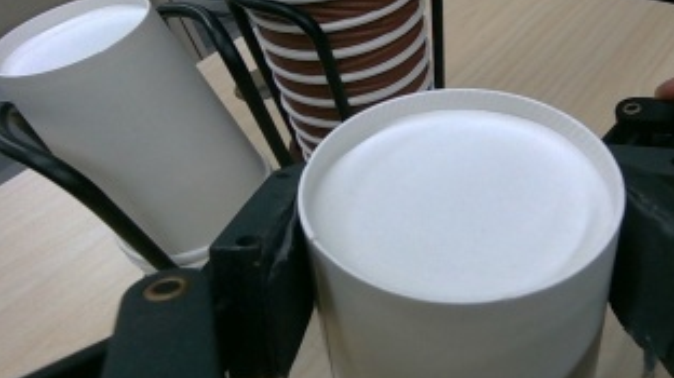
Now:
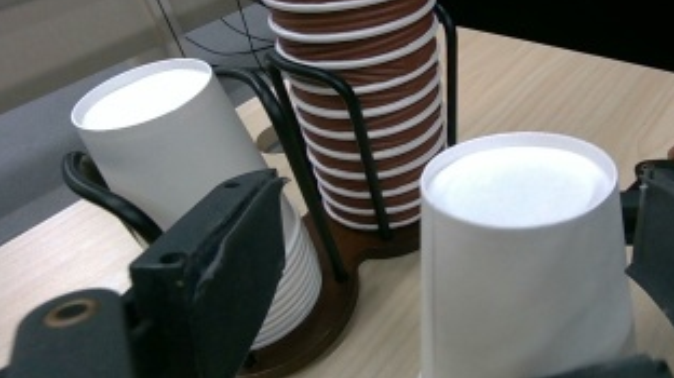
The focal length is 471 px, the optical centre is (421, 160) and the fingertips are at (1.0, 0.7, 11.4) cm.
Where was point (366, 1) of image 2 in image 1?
out of view
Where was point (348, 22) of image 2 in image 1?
out of view
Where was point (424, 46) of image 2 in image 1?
out of view
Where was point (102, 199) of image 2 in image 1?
[28, 157]
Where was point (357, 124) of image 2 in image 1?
[328, 66]
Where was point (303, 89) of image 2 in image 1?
[270, 29]
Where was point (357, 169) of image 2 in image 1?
[333, 117]
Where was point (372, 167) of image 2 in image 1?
[348, 114]
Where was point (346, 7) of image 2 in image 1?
out of view
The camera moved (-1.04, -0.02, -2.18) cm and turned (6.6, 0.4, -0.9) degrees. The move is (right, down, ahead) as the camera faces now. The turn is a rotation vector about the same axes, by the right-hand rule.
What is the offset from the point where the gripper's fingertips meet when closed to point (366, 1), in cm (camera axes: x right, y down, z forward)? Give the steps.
Same point in image 1: out of view, so can't triangulate
Depth by eye ≈ 20.4 cm
Right of the camera = (x - centre x) * depth / focal length = (366 - 421) * 20.4 / 471 = -2.4 cm
Down from the camera = (y - centre y) * depth / focal length = (1 - 160) * 20.4 / 471 = -6.9 cm
From the fingertips = (right, down, depth) - fingertips = (-2.4, -6.9, 20.4) - (1.0, 0.7, 11.4) = (-3.4, -7.6, 9.0) cm
Between the fingers? no
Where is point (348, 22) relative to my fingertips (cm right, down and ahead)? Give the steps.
Same point in image 1: out of view, so can't triangulate
Depth by eye ≈ 21.1 cm
Right of the camera = (x - centre x) * depth / focal length = (348 - 421) * 21.1 / 471 = -3.3 cm
Down from the camera = (y - centre y) * depth / focal length = (22 - 160) * 21.1 / 471 = -6.2 cm
From the fingertips = (right, down, depth) - fingertips = (-3.3, -6.2, 21.1) - (1.0, 0.7, 11.4) = (-4.3, -6.9, 9.7) cm
Between the fingers? no
